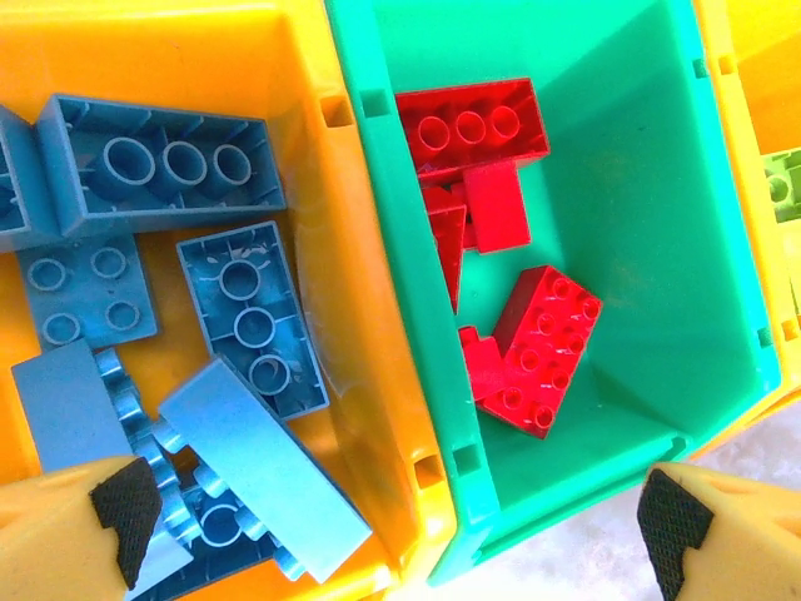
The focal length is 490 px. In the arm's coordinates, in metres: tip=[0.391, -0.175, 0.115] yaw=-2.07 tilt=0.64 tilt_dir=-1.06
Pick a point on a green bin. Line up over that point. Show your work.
Green bin: pixel (651, 150)
Where the gripper would land: (303, 417)
Offset right in the picture ≈ 0.110 m
Offset up in the picture ≈ 0.094 m
Picture right, in the arm's axes = (cos(yaw), sin(yaw)) = (cos(-2.07), sin(-2.07)) = (-0.479, -0.878)
Picture up, in the arm's axes = (-sin(yaw), cos(yaw)) = (0.878, -0.479)
Move = offset right * picture right + offset up * picture up = 0.110 * (-0.479, -0.878) + 0.094 * (0.878, -0.479) = (0.030, -0.142) m
Target = tip + move = (0.391, -0.175) + (0.030, -0.142) = (0.421, -0.317) m
Length of the move = sqrt(0.030^2 + (-0.142)^2) = 0.145 m
Lined up already (within 0.02 m)? 0.145 >= 0.02, so no
